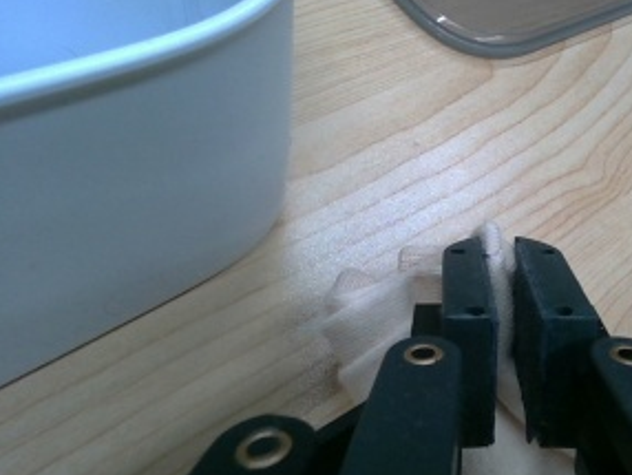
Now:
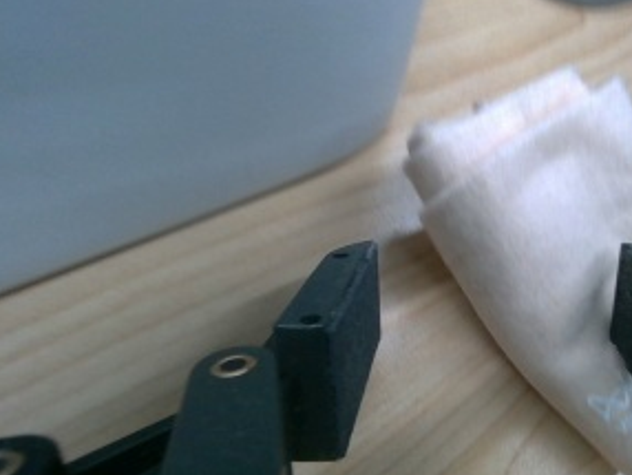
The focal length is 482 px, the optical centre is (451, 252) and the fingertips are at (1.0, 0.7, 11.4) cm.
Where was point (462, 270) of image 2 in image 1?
[354, 392]
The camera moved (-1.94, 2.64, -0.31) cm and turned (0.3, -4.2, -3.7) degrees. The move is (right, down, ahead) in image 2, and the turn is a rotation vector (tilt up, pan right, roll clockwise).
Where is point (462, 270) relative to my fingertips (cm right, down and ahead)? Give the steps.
Match in image 1: (354, 392)
Lens distortion: small
Corrected for the turn = (354, 392) rotated by (-0.3, 4.2, 3.7) degrees = (381, 388)
Parallax in y = 388 - 270 = 118 px
Pixels from centre = 388 - 252 = 136 px
Depth = (focal length * move down - pixels from centre * move ahead) / parallax = (482 * 2.64 - 136 * (-0.31)) / 118 = (1272.48 - (-42.16)) / 118 = 1314.64 / 118 = 11.1 cm
Right of the camera = (x - centre x) * depth / focal length = (462 - 451) * 11.1 / 482 = 0.3 cm
Down from the camera = (y - centre y) * depth / focal length = (270 - 252) * 11.1 / 482 = 0.4 cm
From the fingertips = (right, down, depth) - fingertips = (0.3, 0.4, 11.1) - (1.0, 0.7, 11.4) = (-0.7, -0.3, -0.3) cm
Between the fingers? yes
